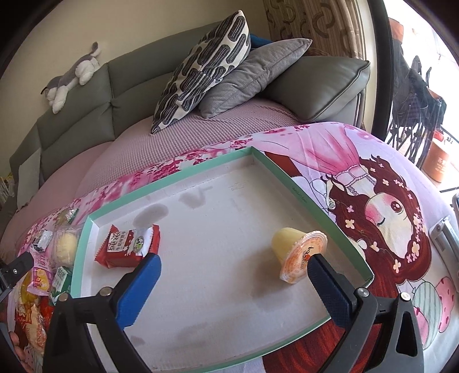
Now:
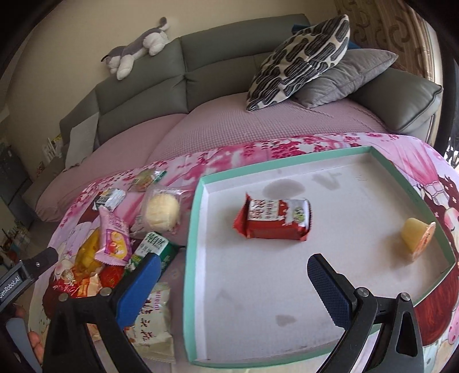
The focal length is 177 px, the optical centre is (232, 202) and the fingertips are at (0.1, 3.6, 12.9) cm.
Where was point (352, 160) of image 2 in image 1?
[231, 168]
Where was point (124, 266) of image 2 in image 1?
[48, 296]
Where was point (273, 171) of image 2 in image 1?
[143, 198]
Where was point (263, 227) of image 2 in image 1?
[115, 258]
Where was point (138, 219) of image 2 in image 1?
[52, 257]
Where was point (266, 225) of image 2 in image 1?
[116, 256]
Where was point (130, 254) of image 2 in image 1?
[50, 286]
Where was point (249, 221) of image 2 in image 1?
[107, 253]
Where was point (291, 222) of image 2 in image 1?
[130, 252]
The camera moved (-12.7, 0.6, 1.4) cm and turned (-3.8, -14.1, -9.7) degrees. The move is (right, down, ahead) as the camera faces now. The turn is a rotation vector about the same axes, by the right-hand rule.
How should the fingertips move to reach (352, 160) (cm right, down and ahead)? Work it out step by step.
In image 1: (231, 168)
Lens distortion: too large to triangulate
Depth ≈ 23.3 cm
Right of the camera ≈ 19.5 cm
Down from the camera ≈ -6.8 cm
Offset = (right, down, depth) - fingertips = (19.5, -6.8, 23.3) - (0.1, 3.6, 12.9) = (19.4, -10.4, 10.4) cm
Would the fingertips close on that exact spot? no
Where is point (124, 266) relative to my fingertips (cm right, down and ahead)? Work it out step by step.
In image 1: (48, 296)
Lens distortion: too large to triangulate
Depth ≈ 19.5 cm
Right of the camera ≈ -14.6 cm
Down from the camera ≈ 8.7 cm
Offset = (right, down, depth) - fingertips = (-14.6, 8.7, 19.5) - (0.1, 3.6, 12.9) = (-14.7, 5.1, 6.6) cm
Would the fingertips close on that exact spot? no
